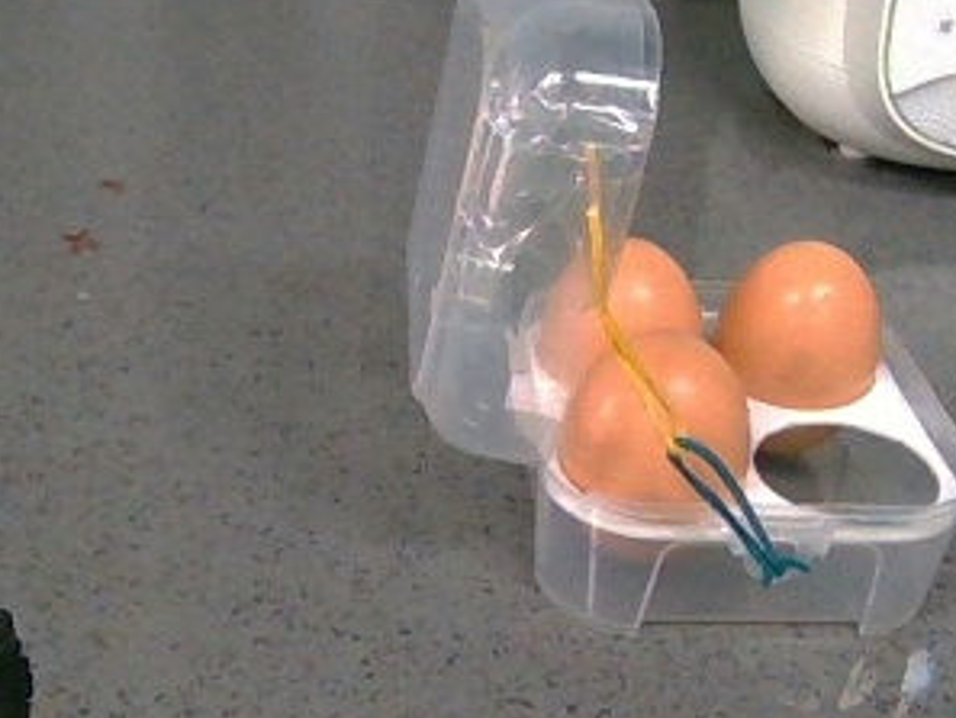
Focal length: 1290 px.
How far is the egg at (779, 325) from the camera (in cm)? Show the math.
True span ≈ 3.9 cm
Opposite edges: (719, 325), (880, 325)
Span in pixels = 880 - 719 = 161 px
Distance from the camera = focal length * true span / span in pixels = 1290 * 3.9 / 161 = 31.2 cm
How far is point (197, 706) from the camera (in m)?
0.266
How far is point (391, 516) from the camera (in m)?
0.324
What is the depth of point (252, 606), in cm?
29.3
